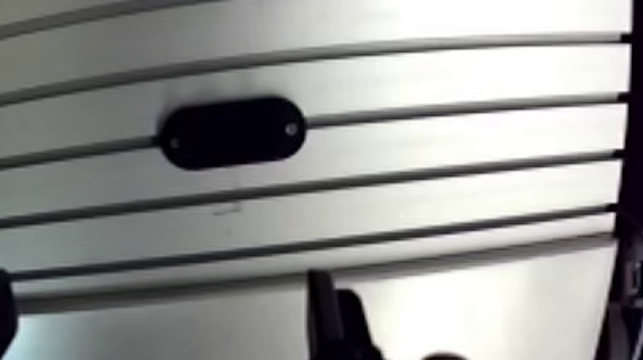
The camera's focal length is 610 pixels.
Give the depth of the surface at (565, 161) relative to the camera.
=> 48.2 cm
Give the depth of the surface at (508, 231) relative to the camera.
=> 49.8 cm
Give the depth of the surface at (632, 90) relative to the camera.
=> 146.3 cm
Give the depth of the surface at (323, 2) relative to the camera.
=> 41.0 cm
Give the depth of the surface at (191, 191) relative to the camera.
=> 45.1 cm
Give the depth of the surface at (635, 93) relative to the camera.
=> 146.7 cm
